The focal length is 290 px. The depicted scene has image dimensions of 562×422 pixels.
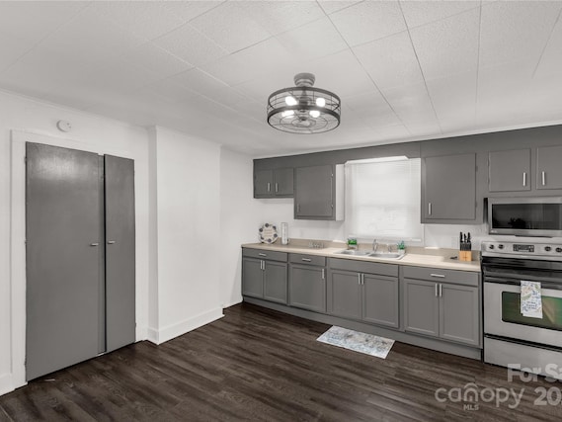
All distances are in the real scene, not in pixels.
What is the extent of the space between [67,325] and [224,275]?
79.8 inches

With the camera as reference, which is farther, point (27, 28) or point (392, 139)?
point (392, 139)

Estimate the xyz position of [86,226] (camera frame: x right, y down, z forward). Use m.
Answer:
(-1.88, 0.15, 2.92)

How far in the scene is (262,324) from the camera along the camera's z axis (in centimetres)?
383

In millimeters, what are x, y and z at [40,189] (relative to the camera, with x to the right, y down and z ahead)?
(-2078, -188, 2618)

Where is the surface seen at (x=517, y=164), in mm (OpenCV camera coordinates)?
(2458, -483, 2928)

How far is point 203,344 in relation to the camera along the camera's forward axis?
130 inches

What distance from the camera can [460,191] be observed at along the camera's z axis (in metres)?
3.25

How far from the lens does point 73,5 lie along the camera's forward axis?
136 cm

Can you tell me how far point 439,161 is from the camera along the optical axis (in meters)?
3.39

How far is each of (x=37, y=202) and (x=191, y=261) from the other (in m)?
1.66

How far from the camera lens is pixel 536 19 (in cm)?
132

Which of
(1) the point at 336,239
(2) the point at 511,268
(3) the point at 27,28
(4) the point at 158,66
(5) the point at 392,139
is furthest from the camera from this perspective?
(1) the point at 336,239

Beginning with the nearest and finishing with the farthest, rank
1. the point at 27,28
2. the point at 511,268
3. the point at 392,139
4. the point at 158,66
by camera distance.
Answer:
1. the point at 27,28
2. the point at 158,66
3. the point at 511,268
4. the point at 392,139

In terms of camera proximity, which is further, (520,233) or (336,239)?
(336,239)

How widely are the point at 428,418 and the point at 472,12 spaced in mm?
2518

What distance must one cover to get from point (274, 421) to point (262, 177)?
3.49 m

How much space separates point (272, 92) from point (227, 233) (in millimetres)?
2741

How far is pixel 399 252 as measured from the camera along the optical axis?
3.85 meters

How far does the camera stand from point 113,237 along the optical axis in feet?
10.2

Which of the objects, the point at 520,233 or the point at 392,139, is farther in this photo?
the point at 392,139

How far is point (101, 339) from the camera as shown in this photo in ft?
9.97

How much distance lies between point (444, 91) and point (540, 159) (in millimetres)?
1555
